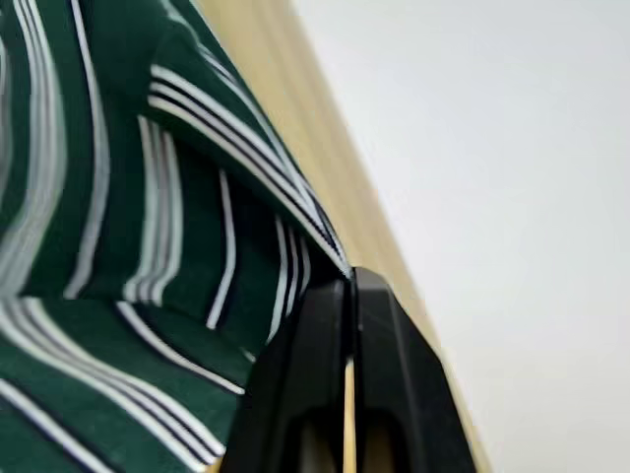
More than 4 cm between the camera and the spot at (370, 369)?
=> Yep.
What's the distance to the spot at (441, 369) from the camera position?
=> Roughly 6.2 cm.
The spot at (441, 369) and the spot at (370, 369): distance?
=> Roughly 1.5 cm.
The spot at (372, 282) is how far from the camera?
=> Roughly 7.9 cm.
how much further back is the spot at (612, 344) compared to the spot at (434, 377)
=> Roughly 45.7 cm.
What's the straight distance from the spot at (372, 282) over to the spot at (385, 363)?
=> Roughly 2.3 cm.
How far from the camera would you say the spot at (263, 425) is?
=> Roughly 5.5 cm.
Depth reading at the spot at (385, 363)?
=> Roughly 6.0 cm.
